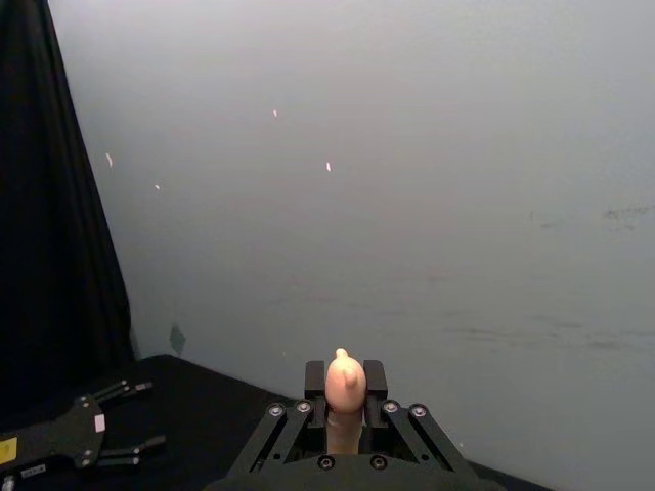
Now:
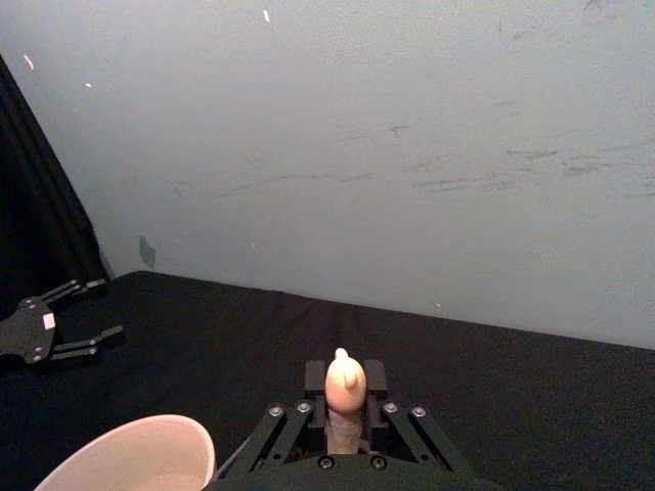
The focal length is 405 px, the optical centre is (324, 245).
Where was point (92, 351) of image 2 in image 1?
[135, 461]
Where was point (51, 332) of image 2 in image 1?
[101, 436]
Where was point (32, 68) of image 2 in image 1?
[110, 164]
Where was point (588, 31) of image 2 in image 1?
[606, 232]
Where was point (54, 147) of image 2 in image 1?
[112, 232]
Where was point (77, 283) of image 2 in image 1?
[126, 384]
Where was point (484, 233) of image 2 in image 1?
[510, 384]
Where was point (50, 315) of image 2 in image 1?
[101, 416]
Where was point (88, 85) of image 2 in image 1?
[157, 187]
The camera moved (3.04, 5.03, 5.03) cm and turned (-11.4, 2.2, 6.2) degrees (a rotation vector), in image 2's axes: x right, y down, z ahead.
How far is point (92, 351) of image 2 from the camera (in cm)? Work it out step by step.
In image 1: (135, 461)
Lens distortion: small
Corrected for the turn = (135, 461) rotated by (11.4, -2.2, -6.2) degrees = (151, 387)
Parallax in x = 151 - 92 = 59 px
Pixels from centre = 151 - 324 = -173 px
Depth = (focal length · move right - pixels from centre · move ahead) / parallax = (405 · 3.04 - (-173) · 5.03) / 59 = (1231.2 - (-870.19)) / 59 = 2101.39 / 59 = 35.6 cm
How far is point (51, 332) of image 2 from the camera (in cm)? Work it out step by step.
In image 1: (101, 436)
Lens distortion: small
Corrected for the turn = (101, 436) rotated by (11.4, -2.2, -6.2) degrees = (115, 370)
Parallax in x = 115 - 51 = 64 px
Pixels from centre = 115 - 324 = -209 px
Depth = (focal length · move right - pixels from centre · move ahead) / parallax = (405 · 3.04 - (-209) · 5.03) / 64 = (1231.2 - (-1051.27)) / 64 = 2282.47 / 64 = 35.7 cm
